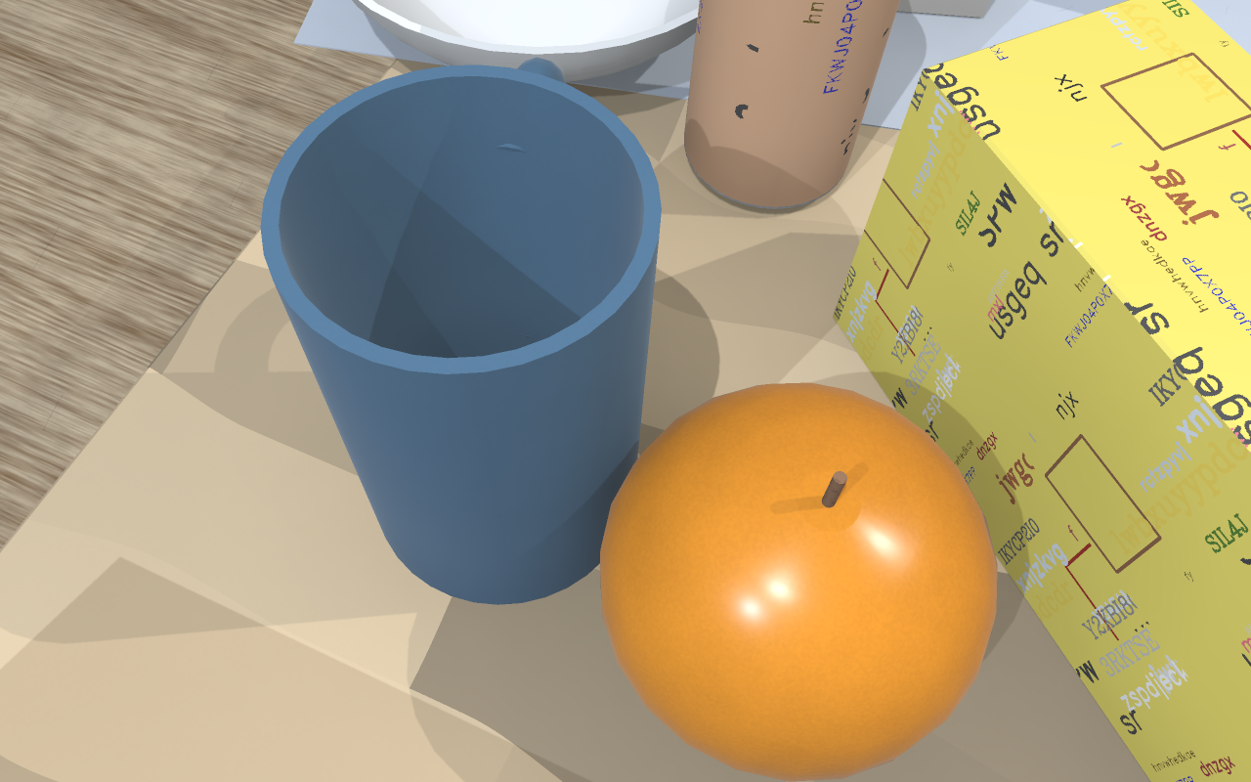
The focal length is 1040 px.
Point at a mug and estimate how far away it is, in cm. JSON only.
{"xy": [475, 268], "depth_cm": 24.5}
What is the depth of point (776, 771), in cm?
20.1
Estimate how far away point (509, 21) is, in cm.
35.6
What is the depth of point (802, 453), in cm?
19.6
